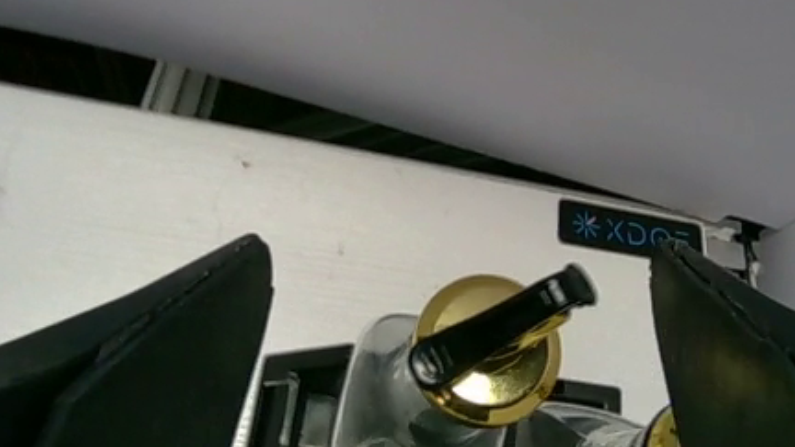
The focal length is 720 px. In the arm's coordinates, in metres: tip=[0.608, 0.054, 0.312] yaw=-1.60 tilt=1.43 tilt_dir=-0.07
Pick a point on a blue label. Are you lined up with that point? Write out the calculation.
Blue label: at (593, 227)
Where the gripper would land if lowered vertically: (433, 302)
Gap right in the image ≈ 0.155 m
Gap up in the image ≈ 0.164 m
Image right, in the arm's axes = (cos(yaw), sin(yaw)) = (cos(-1.60), sin(-1.60)) = (-0.029, -1.000)
Image up, in the arm's axes = (-sin(yaw), cos(yaw)) = (1.000, -0.029)
Move = gap right · image right + gap up · image up = 0.155 · (-0.029, -1.000) + 0.164 · (1.000, -0.029) = (0.160, -0.160) m
Goal = tip + move = (0.608, 0.054) + (0.160, -0.160) = (0.768, -0.106) m
Length of the move = √(0.160² + (-0.160)²) = 0.226 m
Lined up (within 0.02 m)? 0.226 ≥ 0.02, so no
